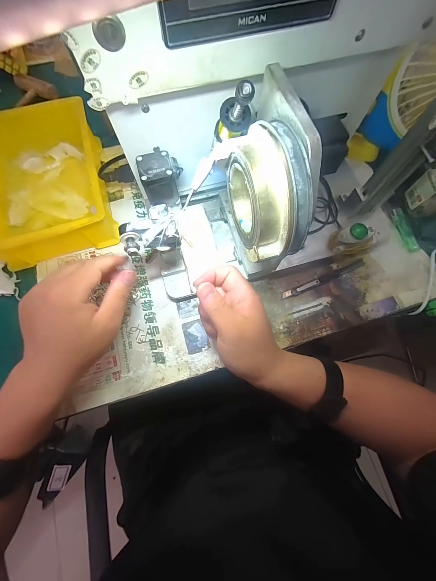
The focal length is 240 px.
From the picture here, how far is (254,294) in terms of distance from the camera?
244 millimetres

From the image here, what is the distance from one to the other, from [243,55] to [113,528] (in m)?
0.658

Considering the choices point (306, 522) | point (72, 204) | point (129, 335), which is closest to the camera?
point (306, 522)

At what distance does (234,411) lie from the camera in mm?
403

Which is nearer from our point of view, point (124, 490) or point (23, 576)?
point (124, 490)

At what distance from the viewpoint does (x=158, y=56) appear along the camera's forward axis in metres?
0.191

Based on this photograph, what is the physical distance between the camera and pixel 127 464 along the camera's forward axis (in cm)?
43.0

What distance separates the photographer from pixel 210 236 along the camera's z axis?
0.344 m

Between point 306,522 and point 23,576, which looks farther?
point 23,576

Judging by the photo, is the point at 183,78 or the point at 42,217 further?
the point at 42,217

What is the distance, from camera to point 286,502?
0.261m

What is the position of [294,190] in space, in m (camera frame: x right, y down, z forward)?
(0.058, -0.075, 0.179)

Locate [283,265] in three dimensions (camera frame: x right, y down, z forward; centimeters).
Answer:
(9.6, -3.7, 34.9)

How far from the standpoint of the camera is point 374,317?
34.3cm

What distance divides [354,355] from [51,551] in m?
1.437

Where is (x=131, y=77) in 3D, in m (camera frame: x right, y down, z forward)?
(-0.072, -0.177, 0.196)

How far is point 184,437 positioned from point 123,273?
0.327 metres

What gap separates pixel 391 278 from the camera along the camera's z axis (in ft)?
1.157

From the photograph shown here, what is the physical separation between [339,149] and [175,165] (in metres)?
0.208

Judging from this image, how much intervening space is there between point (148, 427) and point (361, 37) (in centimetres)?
59.1

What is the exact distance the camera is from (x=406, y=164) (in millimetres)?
279

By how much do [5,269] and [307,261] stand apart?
456mm

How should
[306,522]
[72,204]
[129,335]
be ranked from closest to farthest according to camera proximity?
1. [306,522]
2. [129,335]
3. [72,204]
